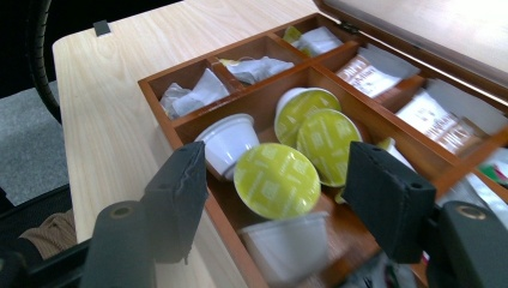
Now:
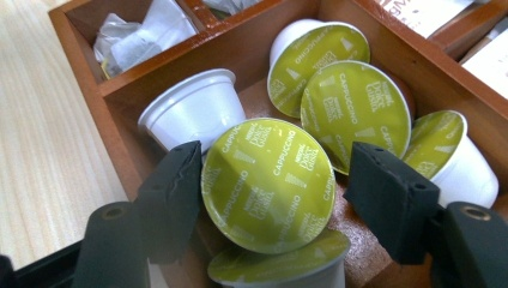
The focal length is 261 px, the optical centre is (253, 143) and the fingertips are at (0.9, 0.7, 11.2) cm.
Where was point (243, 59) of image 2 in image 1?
[259, 111]
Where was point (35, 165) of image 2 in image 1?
[105, 181]
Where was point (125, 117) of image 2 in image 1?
[182, 143]
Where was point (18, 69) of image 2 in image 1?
[95, 118]
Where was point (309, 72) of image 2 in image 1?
[301, 118]
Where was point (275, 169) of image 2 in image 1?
[280, 171]
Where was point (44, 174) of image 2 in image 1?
[111, 186]
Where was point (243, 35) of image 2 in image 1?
[259, 95]
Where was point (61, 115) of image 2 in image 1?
[125, 149]
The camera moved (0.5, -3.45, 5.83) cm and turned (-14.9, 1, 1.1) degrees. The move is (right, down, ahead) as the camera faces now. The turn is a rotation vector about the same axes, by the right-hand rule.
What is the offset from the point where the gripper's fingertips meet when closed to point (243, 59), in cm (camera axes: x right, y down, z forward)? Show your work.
Same point in image 1: (259, 111)
Lens distortion: small
Without the rotation = (259, 111) rotated by (14.9, -1, -1.1) degrees = (253, 38)
Disparity in y = 38 − 59 = -21 px
Pixels from centre = 38 − 143 = -105 px
Depth = (focal length × move down − pixels from centre × move ahead) ÷ disparity = (261 × (-3.45) − (-105) × 5.83) ÷ (-21) = (-900.45 − (-612.15)) ÷ (-21) = -288.3 ÷ (-21) = 13.7 cm
Right of the camera = (x − centre x) × depth ÷ focal length = (243 − 253) × 13.7 ÷ 261 = -0.5 cm
Down from the camera = (y − centre y) × depth ÷ focal length = (59 − 143) × 13.7 ÷ 261 = -4.4 cm
Offset = (right, down, depth) − fingertips = (-0.5, -4.4, 13.7) − (0.9, 0.7, 11.2) = (-1.4, -5.1, 2.5) cm
Between the fingers? no
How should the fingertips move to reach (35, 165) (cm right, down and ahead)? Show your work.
Same point in image 1: (105, 181)
Lens distortion: small
Without the rotation = (105, 181) rotated by (14.9, -1, -1.1) degrees = (100, 116)
Disparity in x = 100 − 35 = 65 px
Pixels from centre = 100 − 253 = -153 px
Depth = (focal length × move right − pixels from centre × move ahead) ÷ disparity = (261 × 0.5 − (-153) × 5.83) ÷ 65 = (130.5 − (-891.99)) ÷ 65 = 1022.49 ÷ 65 = 15.7 cm
Right of the camera ≈ -13.3 cm
Down from the camera ≈ 1.3 cm
Offset = (right, down, depth) − fingertips = (-13.3, 1.3, 15.7) − (0.9, 0.7, 11.2) = (-14.2, 0.6, 4.5) cm
Between the fingers? no
